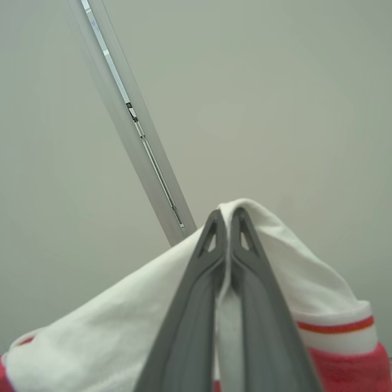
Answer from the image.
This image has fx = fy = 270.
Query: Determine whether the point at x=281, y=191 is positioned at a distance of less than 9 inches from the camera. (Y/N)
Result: N.
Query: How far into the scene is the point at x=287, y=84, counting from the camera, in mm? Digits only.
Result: 491
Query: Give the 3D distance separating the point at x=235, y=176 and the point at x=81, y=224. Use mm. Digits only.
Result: 411
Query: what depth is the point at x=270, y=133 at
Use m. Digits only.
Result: 0.527
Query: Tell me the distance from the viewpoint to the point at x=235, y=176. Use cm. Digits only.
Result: 57.3
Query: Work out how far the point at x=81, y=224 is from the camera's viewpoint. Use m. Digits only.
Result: 0.703
